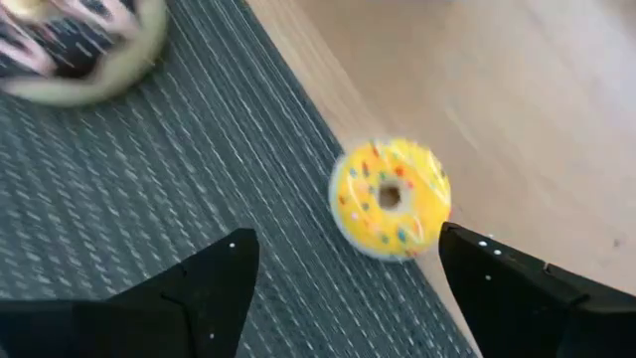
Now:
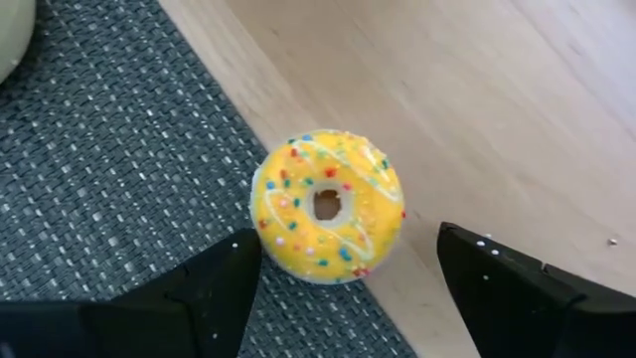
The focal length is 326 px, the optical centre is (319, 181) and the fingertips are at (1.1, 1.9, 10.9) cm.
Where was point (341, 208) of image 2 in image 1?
[401, 202]
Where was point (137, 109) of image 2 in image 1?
[239, 106]
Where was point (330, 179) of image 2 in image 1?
[398, 176]
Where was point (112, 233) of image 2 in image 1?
[213, 201]
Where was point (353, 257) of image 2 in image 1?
[408, 239]
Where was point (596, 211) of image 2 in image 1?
[606, 215]
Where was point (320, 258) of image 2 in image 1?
[383, 235]
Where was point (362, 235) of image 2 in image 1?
[416, 223]
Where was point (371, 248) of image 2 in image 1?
[422, 235]
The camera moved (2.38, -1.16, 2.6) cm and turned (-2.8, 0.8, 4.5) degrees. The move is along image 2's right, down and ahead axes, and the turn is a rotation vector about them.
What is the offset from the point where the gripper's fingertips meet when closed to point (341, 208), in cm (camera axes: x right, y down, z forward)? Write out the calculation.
Match in image 1: (401, 202)
Lens distortion: small
With the camera's turn undone = (401, 202) rotated by (2.8, -0.8, -4.5) degrees = (397, 180)
Disparity in x = 397 - 341 = 56 px
Pixels from centre = 397 - 319 = 78 px
Depth = (focal length * move right - pixels from centre * move ahead) / disparity = (326 * 2.38 - 78 * 2.6) / 56 = (775.88 - 202.8) / 56 = 573.08 / 56 = 10.2 cm
Right of the camera = (x - centre x) * depth / focal length = (341 - 319) * 10.2 / 326 = 0.7 cm
Down from the camera = (y - centre y) * depth / focal length = (208 - 181) * 10.2 / 326 = 0.8 cm
From the fingertips = (right, down, depth) - fingertips = (0.7, 0.8, 10.2) - (1.1, 1.9, 10.9) = (-0.4, -1.1, -0.7) cm
Between the fingers? maybe
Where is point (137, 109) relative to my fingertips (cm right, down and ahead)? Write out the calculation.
Match in image 1: (239, 106)
Lens distortion: small
With the camera's turn undone = (239, 106) rotated by (2.8, -0.8, -4.5) degrees = (227, 96)
Disparity in x = 227 - 137 = 90 px
Pixels from centre = 227 - 319 = -92 px
Depth = (focal length * move right - pixels from centre * move ahead) / disparity = (326 * 2.38 - (-92) * 2.6) / 90 = (775.88 - (-239.2)) / 90 = 1015.08 / 90 = 11.3 cm
Right of the camera = (x - centre x) * depth / focal length = (137 - 319) * 11.3 / 326 = -6.3 cm
Down from the camera = (y - centre y) * depth / focal length = (109 - 181) * 11.3 / 326 = -2.5 cm
From the fingertips = (right, down, depth) - fingertips = (-6.3, -2.5, 11.3) - (1.1, 1.9, 10.9) = (-7.4, -4.4, 0.4) cm
Between the fingers? no
